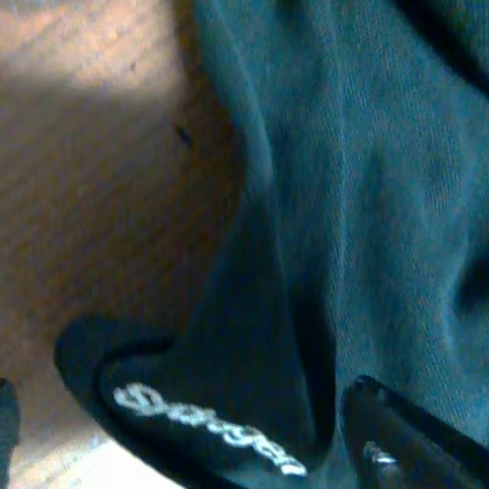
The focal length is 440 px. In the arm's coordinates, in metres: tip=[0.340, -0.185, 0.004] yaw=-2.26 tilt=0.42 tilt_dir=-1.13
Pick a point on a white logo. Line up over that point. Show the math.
White logo: pixel (139, 398)
Where the gripper would land: (178, 401)
Error right in the picture ≈ -0.009 m
Error up in the picture ≈ 0.005 m
Picture right, in the arm's axes = (cos(yaw), sin(yaw)) = (cos(-2.26), sin(-2.26)) = (-0.636, -0.772)
Picture up, in the arm's axes = (-sin(yaw), cos(yaw)) = (0.772, -0.636)
Move = error right × picture right + error up × picture up = -0.009 × (-0.636, -0.772) + 0.005 × (0.772, -0.636) = (0.010, 0.004) m
Goal = tip + move = (0.340, -0.185) + (0.010, 0.004) = (0.350, -0.181) m
Length of the move = √(0.010² + 0.004²) = 0.011 m
Already lined up (within 0.02 m)? 0.011 < 0.02, so yes
